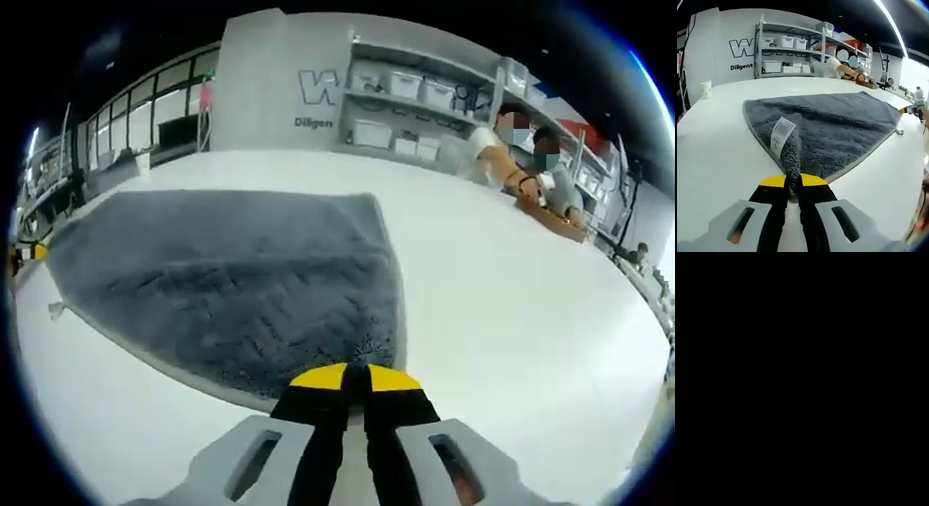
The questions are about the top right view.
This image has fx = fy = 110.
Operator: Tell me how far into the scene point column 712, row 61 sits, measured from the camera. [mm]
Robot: I'd say 1473 mm.
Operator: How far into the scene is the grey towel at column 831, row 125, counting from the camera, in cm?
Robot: Approximately 23.2 cm.
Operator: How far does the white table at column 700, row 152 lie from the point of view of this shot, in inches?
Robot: That's 5.1 in.
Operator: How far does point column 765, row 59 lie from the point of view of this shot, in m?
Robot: Roughly 2.219 m from the viewpoint.
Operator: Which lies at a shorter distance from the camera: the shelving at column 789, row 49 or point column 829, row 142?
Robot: Should be point column 829, row 142.
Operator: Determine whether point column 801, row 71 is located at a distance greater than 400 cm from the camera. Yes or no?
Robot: no
